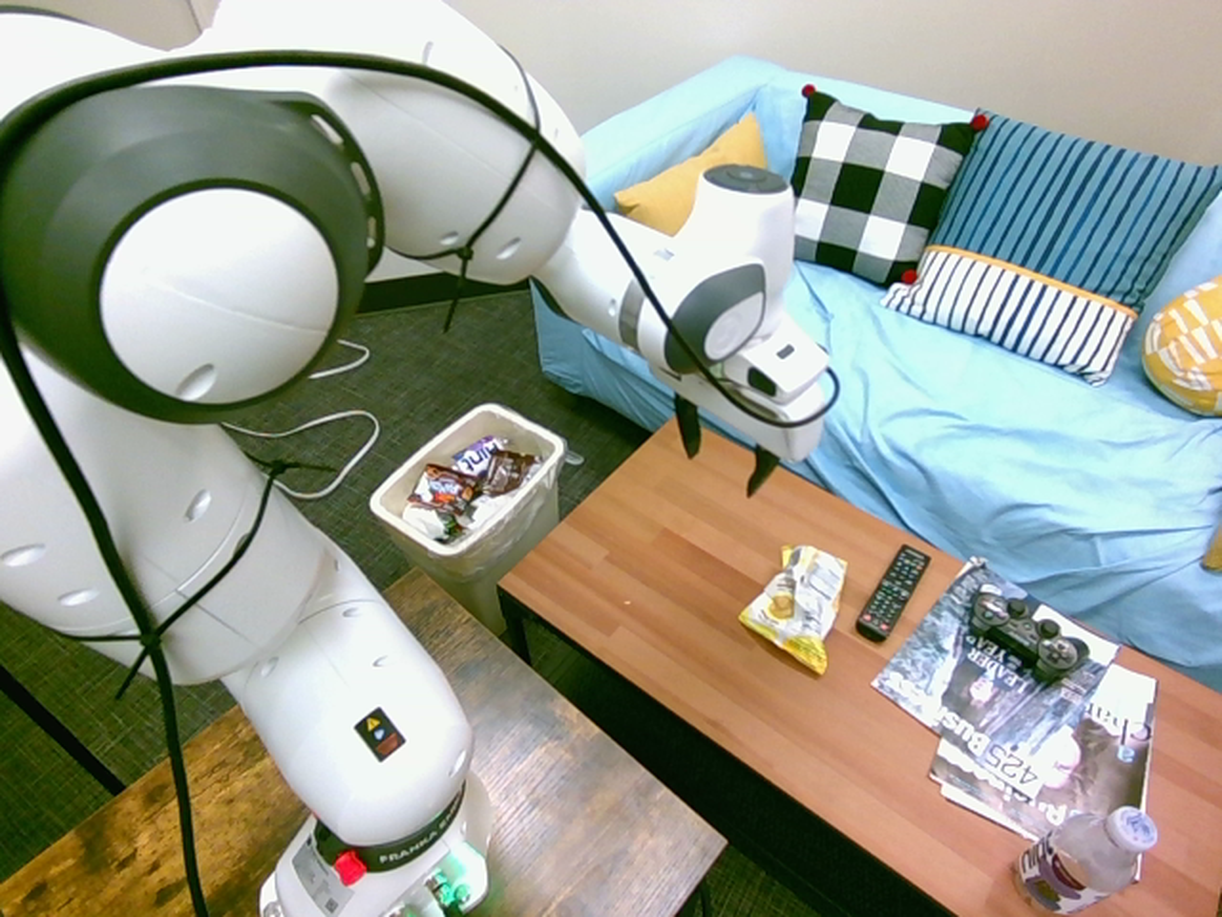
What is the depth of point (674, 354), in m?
0.56
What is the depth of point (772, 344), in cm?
66.0
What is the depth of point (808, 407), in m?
0.67
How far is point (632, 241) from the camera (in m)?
0.58
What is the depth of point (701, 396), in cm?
76.1
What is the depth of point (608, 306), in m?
0.58
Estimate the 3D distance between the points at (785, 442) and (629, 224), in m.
0.25
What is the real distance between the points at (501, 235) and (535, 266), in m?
0.04
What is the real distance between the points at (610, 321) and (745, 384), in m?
0.16
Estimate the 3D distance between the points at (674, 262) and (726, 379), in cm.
17.3
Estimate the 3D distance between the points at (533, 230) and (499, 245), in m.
0.02
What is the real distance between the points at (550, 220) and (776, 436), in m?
0.39
